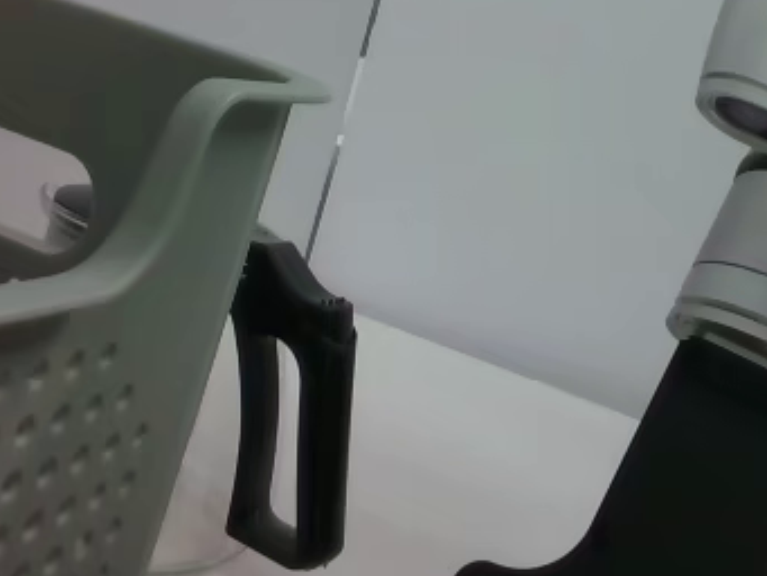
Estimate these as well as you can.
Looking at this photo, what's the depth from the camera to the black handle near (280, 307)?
About 46.2 centimetres

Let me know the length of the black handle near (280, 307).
About 10.8 centimetres

